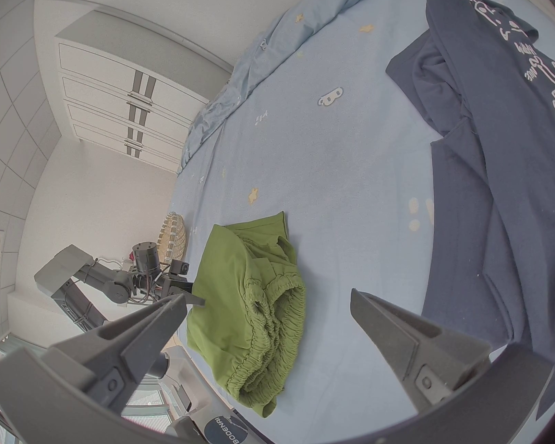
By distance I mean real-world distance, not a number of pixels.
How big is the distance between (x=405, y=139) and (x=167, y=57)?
5.769 feet

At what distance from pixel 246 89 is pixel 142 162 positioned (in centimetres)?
257.2

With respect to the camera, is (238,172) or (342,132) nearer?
(342,132)

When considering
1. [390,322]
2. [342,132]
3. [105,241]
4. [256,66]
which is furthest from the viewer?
[105,241]

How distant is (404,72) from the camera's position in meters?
0.163

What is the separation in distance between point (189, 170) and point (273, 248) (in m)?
0.977

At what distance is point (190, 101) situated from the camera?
117.1 centimetres

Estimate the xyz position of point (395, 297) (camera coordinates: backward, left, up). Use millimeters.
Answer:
(-144, -110, -71)

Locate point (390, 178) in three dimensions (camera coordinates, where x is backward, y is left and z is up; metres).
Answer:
(-0.174, -0.125, 0.046)

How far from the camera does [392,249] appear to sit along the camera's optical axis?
0.520ft

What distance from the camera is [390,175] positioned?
174 millimetres

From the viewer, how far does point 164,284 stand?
31.8cm

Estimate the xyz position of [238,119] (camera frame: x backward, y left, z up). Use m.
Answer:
(-0.579, 0.139, 0.372)

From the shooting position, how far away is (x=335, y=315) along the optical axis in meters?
0.182

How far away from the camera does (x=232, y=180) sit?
46.2 centimetres

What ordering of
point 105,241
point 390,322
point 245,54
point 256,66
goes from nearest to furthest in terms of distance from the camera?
point 390,322 → point 256,66 → point 245,54 → point 105,241

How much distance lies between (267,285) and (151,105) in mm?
1819

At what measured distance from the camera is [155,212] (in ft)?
8.395

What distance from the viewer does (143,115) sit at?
4.102ft

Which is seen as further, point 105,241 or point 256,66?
point 105,241

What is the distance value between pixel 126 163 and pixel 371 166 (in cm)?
315.9

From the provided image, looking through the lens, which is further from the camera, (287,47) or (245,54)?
(245,54)

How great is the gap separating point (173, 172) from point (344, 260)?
9.213 feet
